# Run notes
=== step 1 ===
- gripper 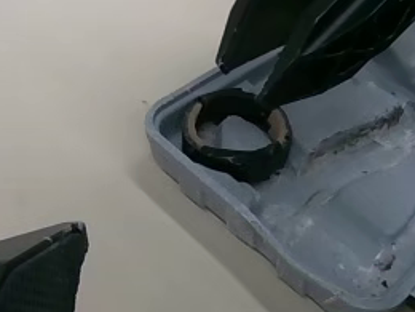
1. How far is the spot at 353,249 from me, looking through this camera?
22.8 centimeters.
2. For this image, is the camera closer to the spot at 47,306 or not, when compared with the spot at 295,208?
Yes.
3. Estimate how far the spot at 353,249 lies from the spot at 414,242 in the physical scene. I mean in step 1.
2.4 centimeters.
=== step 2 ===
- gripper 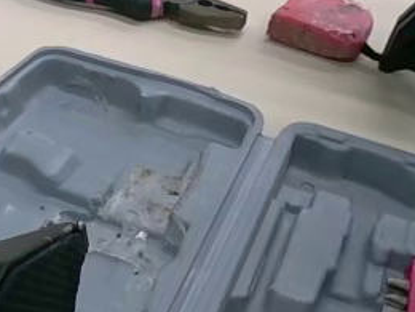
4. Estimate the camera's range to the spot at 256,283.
23.0 centimeters.
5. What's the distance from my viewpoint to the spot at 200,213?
25.4 centimeters.
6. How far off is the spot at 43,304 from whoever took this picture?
8.4 centimeters.
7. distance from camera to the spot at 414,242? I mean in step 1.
23.0 centimeters.
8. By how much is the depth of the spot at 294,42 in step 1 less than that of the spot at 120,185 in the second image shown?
8.1 centimeters.
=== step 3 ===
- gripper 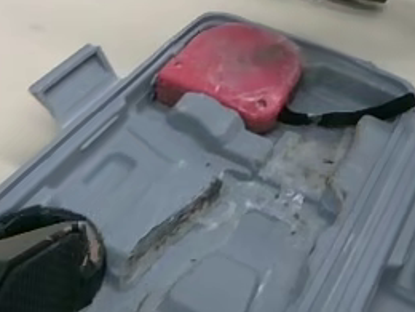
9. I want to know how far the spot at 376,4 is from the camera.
40.9 centimeters.
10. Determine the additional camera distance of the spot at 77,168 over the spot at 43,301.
17.8 centimeters.
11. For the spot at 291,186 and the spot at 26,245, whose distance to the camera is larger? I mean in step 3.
The spot at 291,186.
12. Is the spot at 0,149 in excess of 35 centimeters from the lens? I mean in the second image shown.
No.
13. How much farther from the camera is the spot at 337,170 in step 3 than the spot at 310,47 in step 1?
8.6 centimeters.
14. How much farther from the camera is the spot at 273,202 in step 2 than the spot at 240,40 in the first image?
4.8 centimeters.
